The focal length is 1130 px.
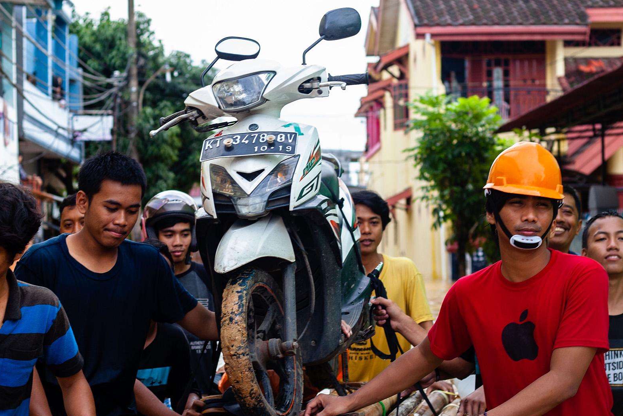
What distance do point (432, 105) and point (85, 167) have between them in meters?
18.4

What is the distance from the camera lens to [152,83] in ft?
108

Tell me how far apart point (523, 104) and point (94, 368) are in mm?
25517

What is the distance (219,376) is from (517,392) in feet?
12.0

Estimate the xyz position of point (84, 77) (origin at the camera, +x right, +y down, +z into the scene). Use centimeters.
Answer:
(-676, -389, 3381)

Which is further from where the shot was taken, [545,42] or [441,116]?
[545,42]

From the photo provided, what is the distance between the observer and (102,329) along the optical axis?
4560 millimetres

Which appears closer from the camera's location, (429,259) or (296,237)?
(296,237)

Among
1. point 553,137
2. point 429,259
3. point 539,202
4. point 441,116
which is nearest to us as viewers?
point 539,202

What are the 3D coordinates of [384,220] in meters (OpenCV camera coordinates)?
(0.40, 0.07, 6.15)

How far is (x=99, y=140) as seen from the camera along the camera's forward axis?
99.9 feet

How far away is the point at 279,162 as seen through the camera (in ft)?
15.3

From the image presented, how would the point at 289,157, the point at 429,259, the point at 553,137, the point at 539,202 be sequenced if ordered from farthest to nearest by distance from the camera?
the point at 429,259, the point at 553,137, the point at 289,157, the point at 539,202

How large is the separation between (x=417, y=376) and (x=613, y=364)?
1597mm

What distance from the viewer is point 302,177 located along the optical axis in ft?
15.5

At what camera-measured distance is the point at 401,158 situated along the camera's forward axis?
37006 millimetres

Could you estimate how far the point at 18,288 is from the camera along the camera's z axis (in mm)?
3825

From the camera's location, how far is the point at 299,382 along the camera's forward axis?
469cm

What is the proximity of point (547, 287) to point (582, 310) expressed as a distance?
157 mm

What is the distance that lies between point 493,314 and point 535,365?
0.24 metres

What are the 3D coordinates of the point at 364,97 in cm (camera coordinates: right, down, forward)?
(192, -396, 4091)

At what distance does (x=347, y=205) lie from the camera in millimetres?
5349

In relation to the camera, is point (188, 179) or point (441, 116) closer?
point (441, 116)
